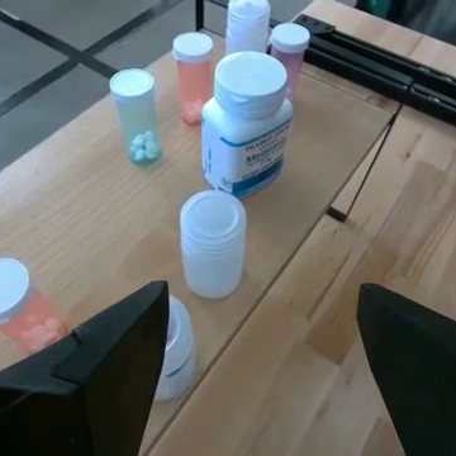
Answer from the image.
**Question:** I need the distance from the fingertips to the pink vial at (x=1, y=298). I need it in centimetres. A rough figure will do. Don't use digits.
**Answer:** Twelve centimetres

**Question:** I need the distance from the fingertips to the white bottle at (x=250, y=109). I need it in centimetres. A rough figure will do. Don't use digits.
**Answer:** Fourteen centimetres

